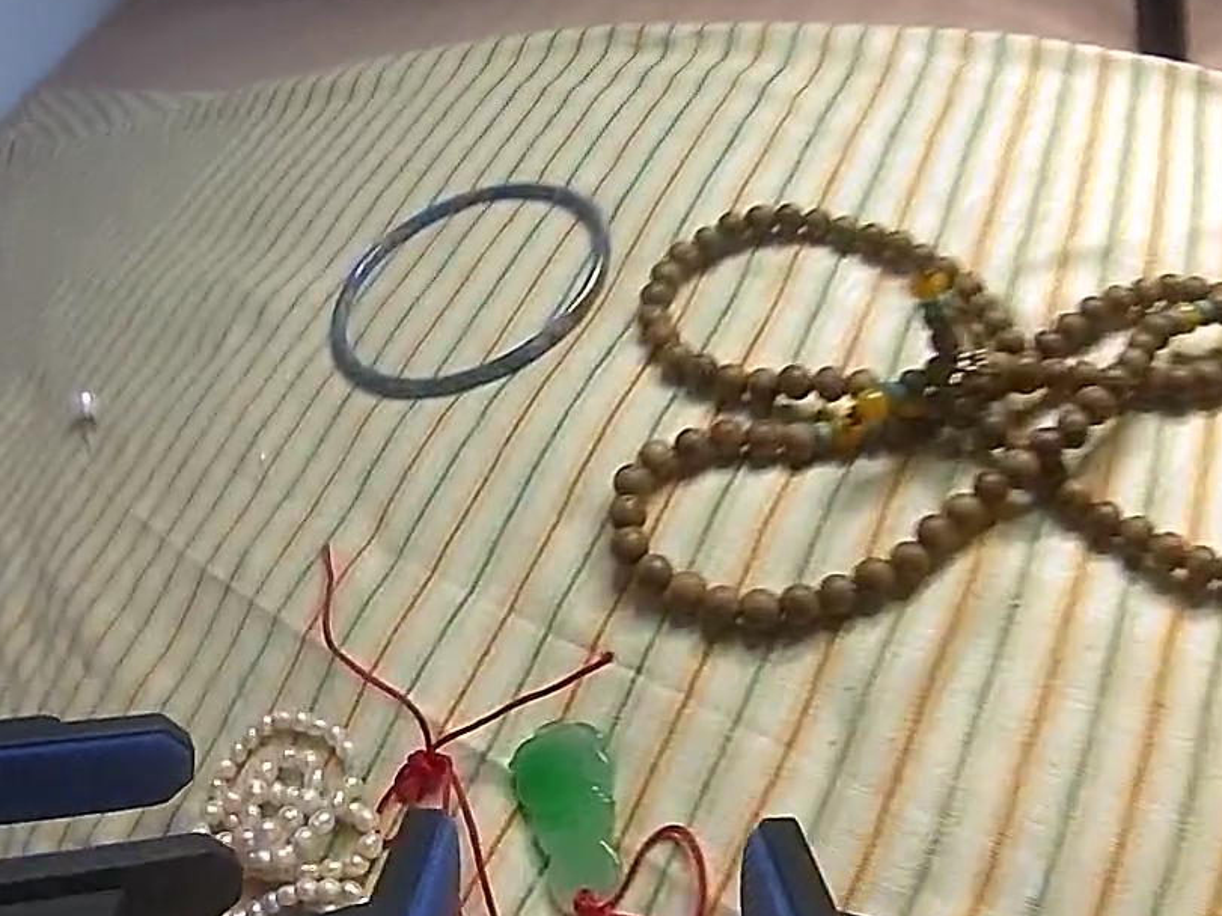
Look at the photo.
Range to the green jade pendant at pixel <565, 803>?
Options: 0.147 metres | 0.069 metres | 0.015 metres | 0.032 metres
0.147 metres
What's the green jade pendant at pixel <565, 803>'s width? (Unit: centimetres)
1.6 centimetres
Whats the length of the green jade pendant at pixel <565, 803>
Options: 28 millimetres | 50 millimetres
28 millimetres
